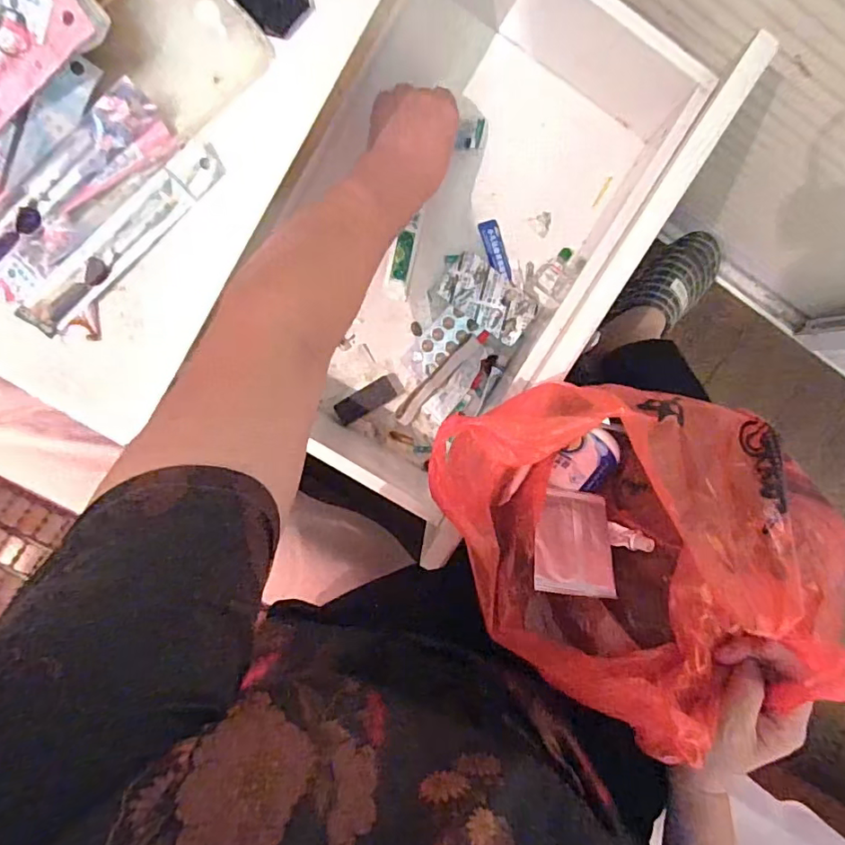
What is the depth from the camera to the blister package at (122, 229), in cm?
37.8
